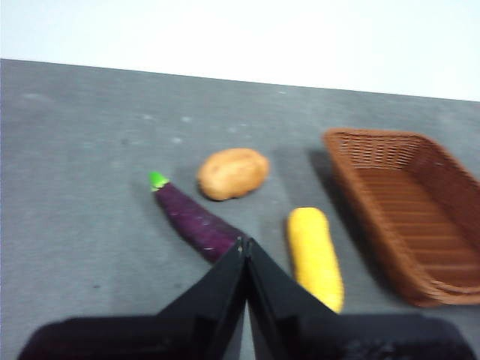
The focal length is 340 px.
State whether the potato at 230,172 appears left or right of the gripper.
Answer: Easy: left.
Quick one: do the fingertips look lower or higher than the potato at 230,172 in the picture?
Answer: The fingertips are lower in the picture.
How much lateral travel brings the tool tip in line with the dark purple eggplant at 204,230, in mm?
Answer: Close to 41 mm left.
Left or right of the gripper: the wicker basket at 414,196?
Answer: Should be right.
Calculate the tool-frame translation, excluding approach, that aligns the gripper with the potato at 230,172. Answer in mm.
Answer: It's 18 mm left and 62 mm down in the gripper's frame.
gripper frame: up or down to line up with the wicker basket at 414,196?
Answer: The gripper should go down.
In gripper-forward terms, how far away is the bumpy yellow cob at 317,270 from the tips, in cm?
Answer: Looks like 16.1 cm.
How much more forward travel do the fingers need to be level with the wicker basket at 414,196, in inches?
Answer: Still 13.7 in.
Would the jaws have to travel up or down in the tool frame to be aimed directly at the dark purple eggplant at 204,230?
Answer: The gripper should go down.
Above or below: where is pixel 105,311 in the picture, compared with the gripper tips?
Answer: Pixel 105,311 appears below the gripper tips in the picture.
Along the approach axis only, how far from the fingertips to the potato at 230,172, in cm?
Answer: 26.9 cm in the pointing direction.
